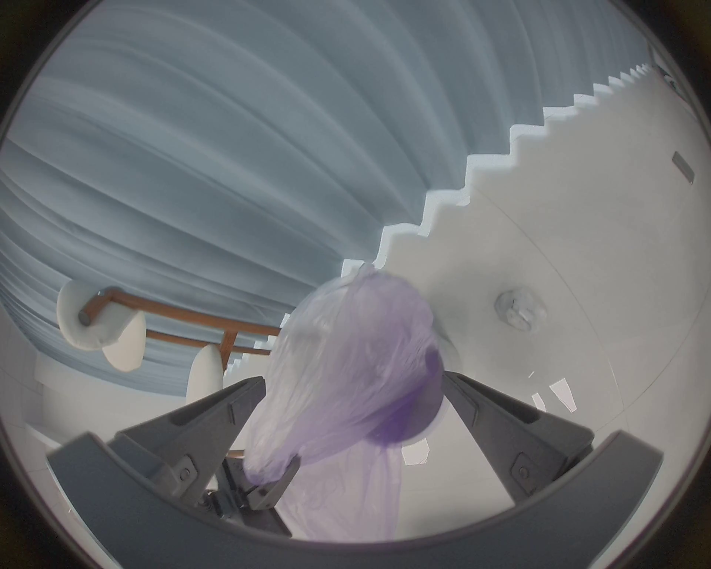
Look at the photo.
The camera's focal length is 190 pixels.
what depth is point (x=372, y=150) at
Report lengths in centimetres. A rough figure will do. Approx. 37 cm
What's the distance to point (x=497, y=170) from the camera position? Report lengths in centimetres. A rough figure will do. Approx. 46 cm
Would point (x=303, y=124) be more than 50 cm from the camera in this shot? No
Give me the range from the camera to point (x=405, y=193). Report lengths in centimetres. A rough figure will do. Approx. 48 cm
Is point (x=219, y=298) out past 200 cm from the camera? No
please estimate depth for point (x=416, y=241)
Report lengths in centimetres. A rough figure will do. Approx. 60 cm
